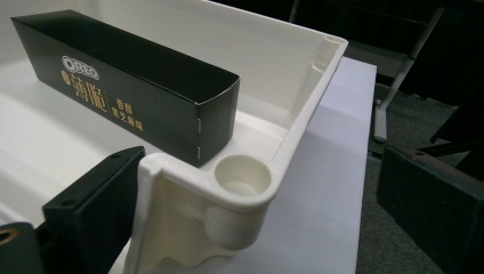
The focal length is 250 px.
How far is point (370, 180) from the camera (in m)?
1.247
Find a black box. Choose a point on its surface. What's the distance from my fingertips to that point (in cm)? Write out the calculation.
Where the fingertips would meet: pixel (261, 151), depth ≈ 11.2 cm
Black box: pixel (124, 86), depth ≈ 16.3 cm
Forward = object depth - fingertip depth = 16.3 - 11.2 = 5.1 cm
Right of the fingertips ≈ -8.6 cm
Down from the fingertips ≈ -4.0 cm
Distance = √(forward² + right² + down²) = √(5.1² + (-8.6)² + (-4.0)²) = 10.8 cm
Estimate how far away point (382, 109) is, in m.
1.781
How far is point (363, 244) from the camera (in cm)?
96.3
